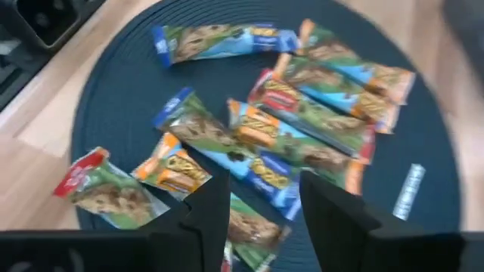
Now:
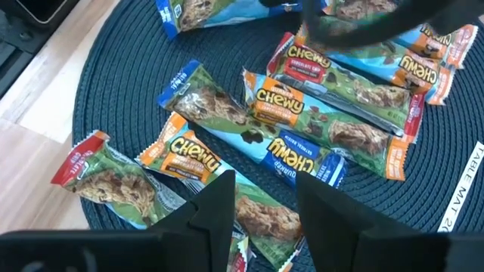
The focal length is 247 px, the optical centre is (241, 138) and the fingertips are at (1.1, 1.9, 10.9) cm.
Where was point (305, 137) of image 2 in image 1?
[280, 158]
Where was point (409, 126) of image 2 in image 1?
[364, 150]
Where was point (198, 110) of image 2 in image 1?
[190, 132]
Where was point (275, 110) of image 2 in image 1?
[256, 134]
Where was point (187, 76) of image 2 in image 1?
[181, 101]
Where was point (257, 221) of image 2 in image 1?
[239, 229]
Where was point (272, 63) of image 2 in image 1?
[253, 94]
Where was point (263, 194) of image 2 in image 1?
[245, 206]
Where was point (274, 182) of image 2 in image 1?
[254, 196]
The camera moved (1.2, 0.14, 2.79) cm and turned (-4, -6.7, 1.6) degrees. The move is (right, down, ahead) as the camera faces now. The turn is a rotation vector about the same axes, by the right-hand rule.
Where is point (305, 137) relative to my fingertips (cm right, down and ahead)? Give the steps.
Match in image 1: (280, 158)
Lens distortion: small
With the camera's turn undone = (280, 158) rotated by (4, 6.7, -1.6) degrees = (310, 139)
Disparity in x = 310 - 305 = 5 px, too small to triangulate
Estimated depth ≈ 17.6 cm
Right of the camera = (x - centre x) * depth / focal length = (305 - 241) * 17.6 / 247 = 4.6 cm
Down from the camera = (y - centre y) * depth / focal length = (137 - 138) * 17.6 / 247 = -0.1 cm
From the fingertips = (right, down, depth) - fingertips = (4.6, -0.1, 17.6) - (1.1, 1.9, 10.9) = (3.5, -2.0, 6.7) cm
Between the fingers? no
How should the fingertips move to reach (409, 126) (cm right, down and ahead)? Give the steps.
Match in image 1: (364, 150)
Lens distortion: small
With the camera's turn undone = (364, 150) rotated by (4, 6.7, -1.6) degrees = (402, 129)
Disparity in x = 402 - 409 = -7 px, too small to triangulate
Estimated depth ≈ 18.6 cm
Right of the camera = (x - centre x) * depth / focal length = (409 - 241) * 18.6 / 247 = 12.7 cm
Down from the camera = (y - centre y) * depth / focal length = (126 - 138) * 18.6 / 247 = -0.9 cm
From the fingertips = (right, down, depth) - fingertips = (12.7, -0.9, 18.6) - (1.1, 1.9, 10.9) = (11.6, -2.8, 7.7) cm
Between the fingers? no
